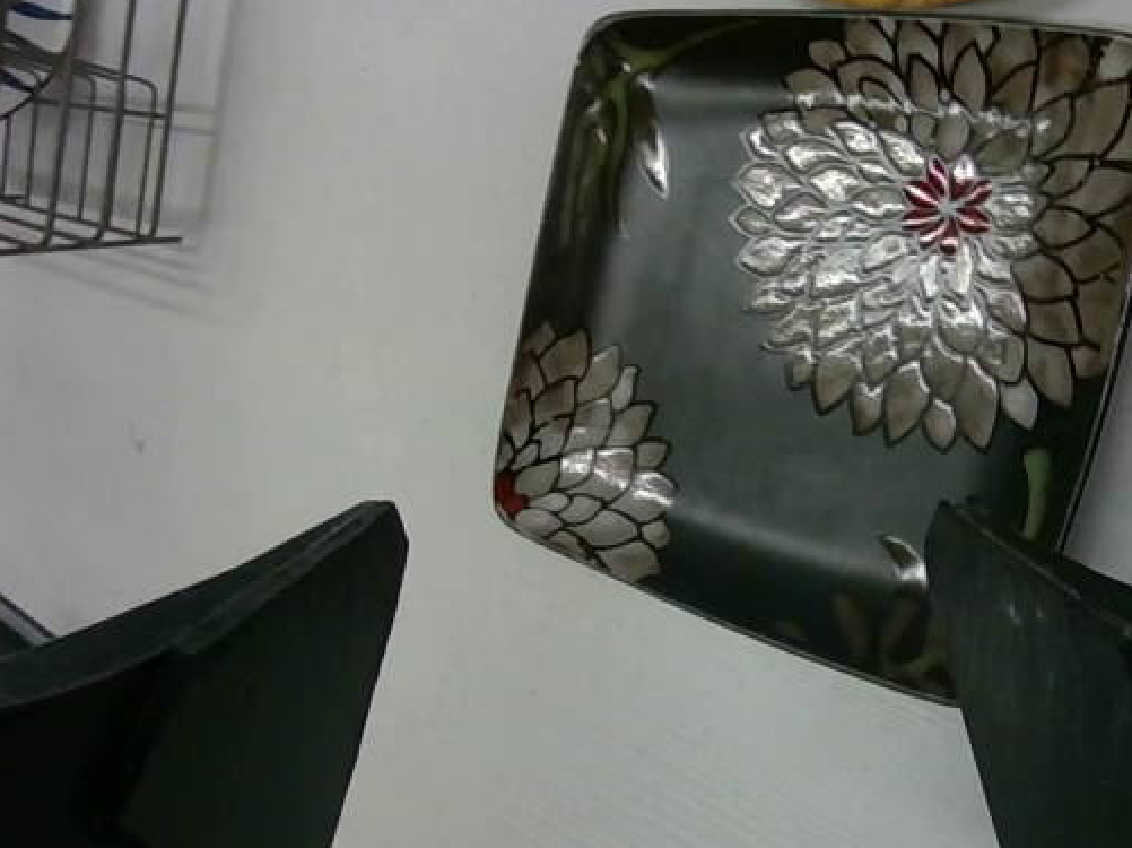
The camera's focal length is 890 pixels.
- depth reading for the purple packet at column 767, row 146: not in the image
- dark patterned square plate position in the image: column 848, row 333
